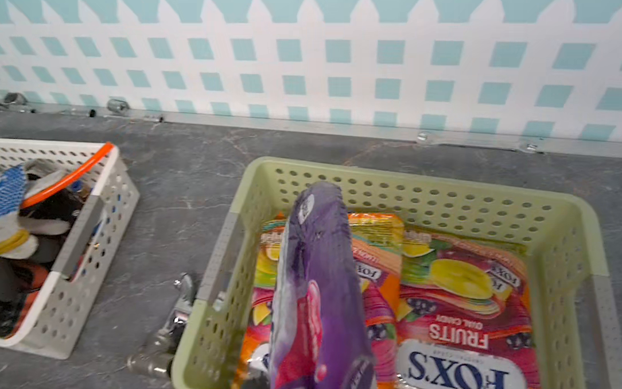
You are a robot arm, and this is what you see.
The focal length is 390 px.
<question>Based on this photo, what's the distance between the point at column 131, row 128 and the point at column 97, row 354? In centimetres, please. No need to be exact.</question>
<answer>30 cm</answer>
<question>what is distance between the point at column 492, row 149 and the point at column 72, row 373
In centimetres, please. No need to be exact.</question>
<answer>51 cm</answer>
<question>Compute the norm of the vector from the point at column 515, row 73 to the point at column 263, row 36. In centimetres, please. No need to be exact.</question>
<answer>29 cm</answer>
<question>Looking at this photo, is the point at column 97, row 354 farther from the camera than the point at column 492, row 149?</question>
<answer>no</answer>
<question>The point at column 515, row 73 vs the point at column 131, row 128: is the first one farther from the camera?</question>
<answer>no</answer>
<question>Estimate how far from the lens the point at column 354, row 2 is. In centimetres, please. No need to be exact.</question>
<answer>42 cm</answer>
